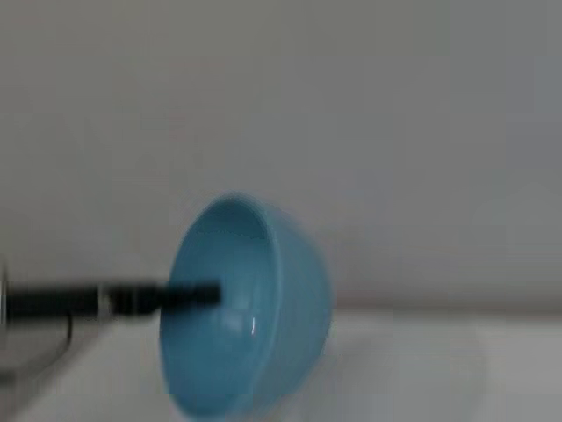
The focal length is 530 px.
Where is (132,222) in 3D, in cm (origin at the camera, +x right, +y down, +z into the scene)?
(-19.9, 1.4, 68.5)

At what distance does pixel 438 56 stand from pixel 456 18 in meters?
0.031

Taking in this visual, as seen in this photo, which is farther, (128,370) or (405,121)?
(128,370)

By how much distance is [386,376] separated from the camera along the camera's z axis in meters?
0.507

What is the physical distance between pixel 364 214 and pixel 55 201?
1.374 ft

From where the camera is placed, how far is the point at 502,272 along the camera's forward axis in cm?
50.9

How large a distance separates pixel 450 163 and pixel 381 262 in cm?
14.9

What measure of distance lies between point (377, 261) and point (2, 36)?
0.449 m

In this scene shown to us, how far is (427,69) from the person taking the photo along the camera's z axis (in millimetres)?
406

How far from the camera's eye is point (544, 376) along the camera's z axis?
439 millimetres

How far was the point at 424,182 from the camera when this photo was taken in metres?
0.473

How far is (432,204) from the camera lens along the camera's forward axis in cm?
48.6

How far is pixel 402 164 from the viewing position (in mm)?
468

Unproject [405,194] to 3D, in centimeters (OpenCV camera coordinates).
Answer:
(10.9, -1.6, 49.0)

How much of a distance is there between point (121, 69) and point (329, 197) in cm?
23.5

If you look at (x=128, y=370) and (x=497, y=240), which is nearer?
(x=497, y=240)

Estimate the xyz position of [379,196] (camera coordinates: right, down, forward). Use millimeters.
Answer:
(88, -15, 503)

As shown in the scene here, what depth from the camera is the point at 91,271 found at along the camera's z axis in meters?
0.765

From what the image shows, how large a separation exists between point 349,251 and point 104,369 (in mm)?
374

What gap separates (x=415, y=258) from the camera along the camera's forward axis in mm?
541
